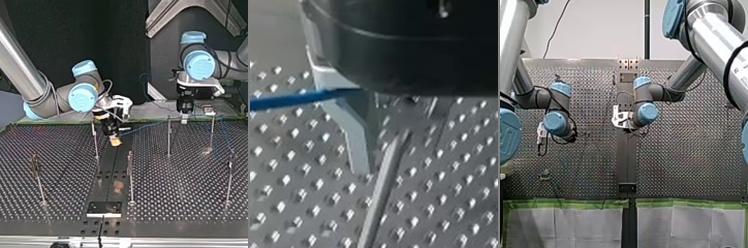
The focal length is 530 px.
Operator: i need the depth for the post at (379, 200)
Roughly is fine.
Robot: 251 mm
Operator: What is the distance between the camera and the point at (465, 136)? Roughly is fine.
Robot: 384 mm
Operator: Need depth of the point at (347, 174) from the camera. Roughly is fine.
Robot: 339 mm
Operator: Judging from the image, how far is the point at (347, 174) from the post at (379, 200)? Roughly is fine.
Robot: 90 mm
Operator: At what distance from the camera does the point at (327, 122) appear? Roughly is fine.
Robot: 368 mm
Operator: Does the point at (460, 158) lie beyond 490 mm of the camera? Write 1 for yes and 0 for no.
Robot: 0
